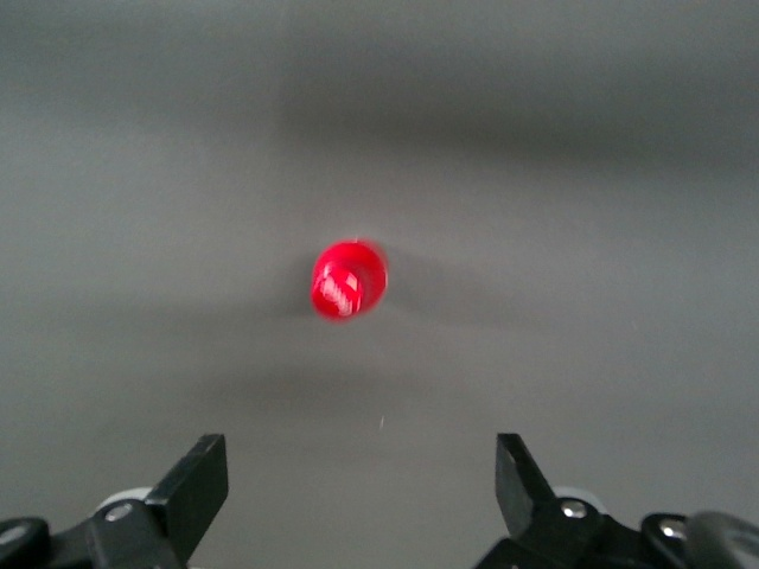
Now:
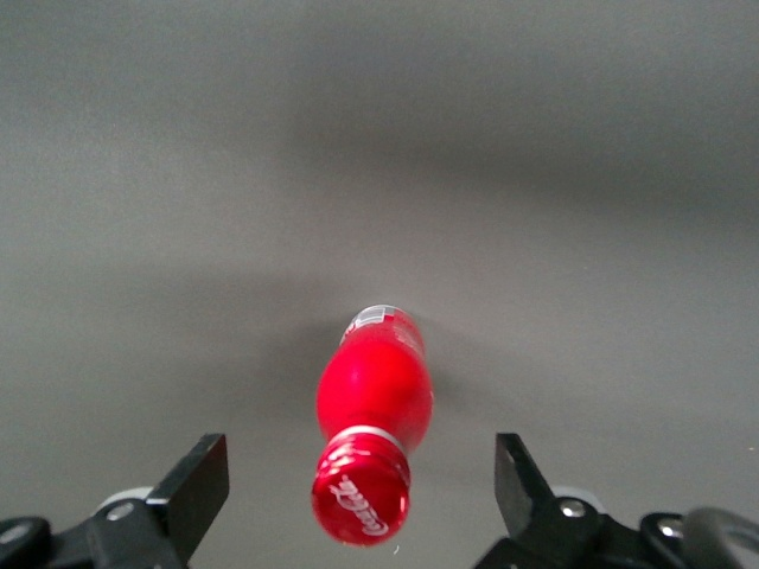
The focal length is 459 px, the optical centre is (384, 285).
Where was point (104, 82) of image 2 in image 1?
[149, 82]
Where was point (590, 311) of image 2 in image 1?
[503, 220]
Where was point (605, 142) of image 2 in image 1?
[504, 100]
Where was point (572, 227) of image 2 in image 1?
[485, 161]
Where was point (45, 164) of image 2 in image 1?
[111, 143]
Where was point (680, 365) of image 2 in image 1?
[571, 256]
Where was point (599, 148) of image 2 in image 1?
[500, 104]
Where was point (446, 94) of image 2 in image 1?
[389, 73]
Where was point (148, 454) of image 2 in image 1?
[196, 349]
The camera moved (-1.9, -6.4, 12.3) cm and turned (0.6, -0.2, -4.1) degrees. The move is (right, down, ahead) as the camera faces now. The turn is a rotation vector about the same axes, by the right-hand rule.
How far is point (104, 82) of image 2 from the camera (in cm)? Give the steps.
In image 1: (149, 82)
Lens distortion: small
Corrected for the turn = (149, 82) rotated by (-0.6, 0.2, 4.1) degrees = (167, 72)
Shift in x = 167 - 104 = 63 px
Pixels from centre = 167 - 384 = -217 px
Depth = (focal length · move right - pixels from centre · move ahead) / shift = (459 · (-1.9) - (-217) · 12.3) / 63 = (-872.1 - (-2669.1)) / 63 = 1797 / 63 = 28.5 cm
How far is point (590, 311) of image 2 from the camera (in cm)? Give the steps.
In image 1: (503, 220)
Lens distortion: small
Corrected for the turn = (503, 220) rotated by (-0.6, 0.2, 4.1) degrees = (509, 234)
Shift in x = 509 - 590 = -81 px
Pixels from centre = 509 - 384 = 125 px
Depth = (focal length · move right - pixels from centre · move ahead) / shift = (459 · (-1.9) - 125 · 12.3) / (-81) = (-872.1 - 1537.5) / (-81) = -2409.6 / (-81) = 29.7 cm
